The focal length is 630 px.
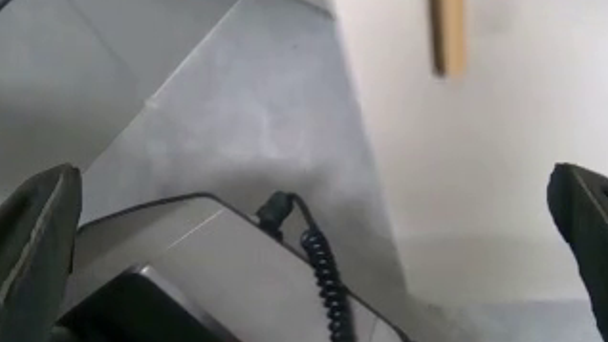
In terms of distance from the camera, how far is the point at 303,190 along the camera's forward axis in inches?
33.51

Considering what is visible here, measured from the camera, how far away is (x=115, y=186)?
94.7cm

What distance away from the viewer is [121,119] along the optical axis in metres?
0.929

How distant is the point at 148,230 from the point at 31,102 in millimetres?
225

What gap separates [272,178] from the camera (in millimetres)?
870

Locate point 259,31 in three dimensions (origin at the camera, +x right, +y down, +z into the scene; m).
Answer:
(-0.068, -0.211, 0.964)

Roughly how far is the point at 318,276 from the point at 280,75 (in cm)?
32.9

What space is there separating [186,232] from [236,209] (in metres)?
0.095

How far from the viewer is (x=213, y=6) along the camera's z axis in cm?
93.0

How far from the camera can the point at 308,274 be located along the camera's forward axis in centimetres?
74.7

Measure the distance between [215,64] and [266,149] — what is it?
0.177m

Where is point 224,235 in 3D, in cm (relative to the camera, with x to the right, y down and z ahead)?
(-9.9, 8.2, 78.7)

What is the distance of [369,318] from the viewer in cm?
72.3

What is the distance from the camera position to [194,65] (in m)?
0.970

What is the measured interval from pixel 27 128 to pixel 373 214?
0.470m

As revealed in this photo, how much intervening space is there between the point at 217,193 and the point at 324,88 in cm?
21.3

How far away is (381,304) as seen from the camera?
760 millimetres

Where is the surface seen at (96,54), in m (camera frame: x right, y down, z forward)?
(-0.274, -0.154, 0.829)
